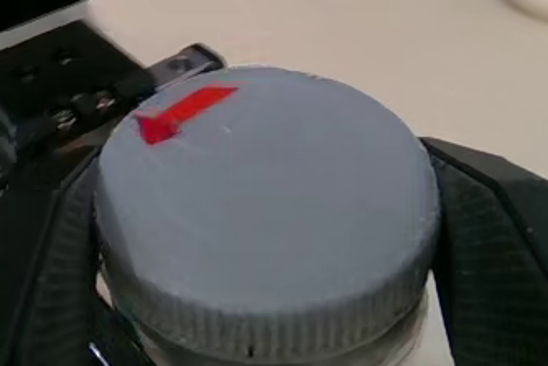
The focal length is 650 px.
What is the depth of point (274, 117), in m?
0.098
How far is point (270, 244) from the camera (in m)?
0.080
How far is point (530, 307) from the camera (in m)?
0.065
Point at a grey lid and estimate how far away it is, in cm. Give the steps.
Position in the image: (269, 234)
Endpoints: (97, 215), (438, 215)
Size in the image = 438 - 97 = 341 px
Physical size: about 4.5 cm
Distance = focal length * physical size / size in the image = 650 * 4.5 / 341 = 8.6 cm
